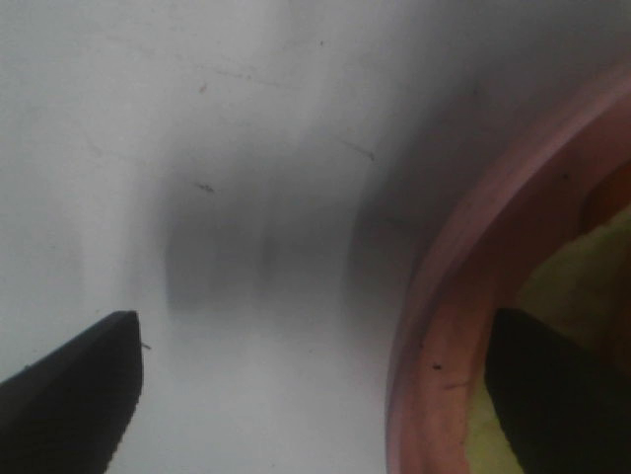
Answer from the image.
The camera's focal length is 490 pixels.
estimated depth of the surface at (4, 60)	4.7 in.
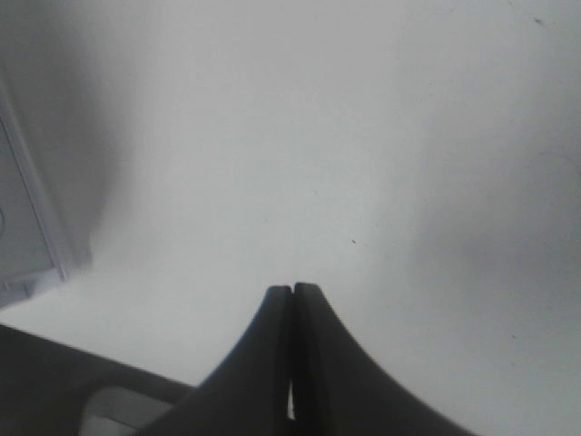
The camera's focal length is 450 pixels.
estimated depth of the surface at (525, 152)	7.5 in.
